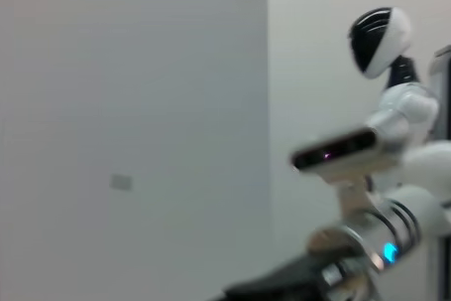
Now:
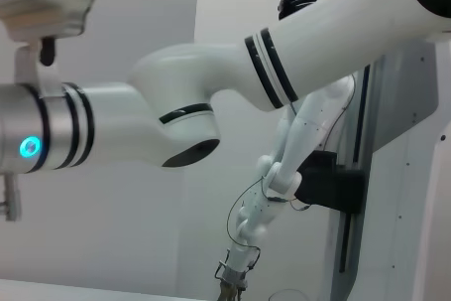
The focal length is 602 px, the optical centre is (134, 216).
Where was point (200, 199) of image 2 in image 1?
[286, 233]
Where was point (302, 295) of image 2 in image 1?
out of view
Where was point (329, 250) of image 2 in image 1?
[431, 279]
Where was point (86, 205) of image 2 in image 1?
[177, 290]
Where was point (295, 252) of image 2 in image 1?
[394, 281]
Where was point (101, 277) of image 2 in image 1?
out of view
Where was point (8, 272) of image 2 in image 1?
out of view
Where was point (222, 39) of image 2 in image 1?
[291, 71]
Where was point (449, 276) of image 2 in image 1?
out of view
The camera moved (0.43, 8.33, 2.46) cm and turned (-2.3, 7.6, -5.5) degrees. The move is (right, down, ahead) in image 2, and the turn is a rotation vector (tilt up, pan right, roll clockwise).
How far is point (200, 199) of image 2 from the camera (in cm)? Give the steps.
Same point in image 1: (286, 233)
Lens distortion: small
Corrected for the turn = (286, 233) rotated by (2.3, -7.6, 5.5) degrees = (202, 219)
Shift in y = 219 - 199 = 20 px
Pixels from centre = 219 - 216 = 3 px
Depth = (focal length · move down - pixels from centre · move ahead) / shift = (602 · 8.33 - 3 · 2.46) / 20 = (5014.66 - 7.38) / 20 = 5007.28 / 20 = 250.4 cm
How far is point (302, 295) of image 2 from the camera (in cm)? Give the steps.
Same point in image 1: out of view, so can't triangulate
Depth by eye ≈ 238.7 cm
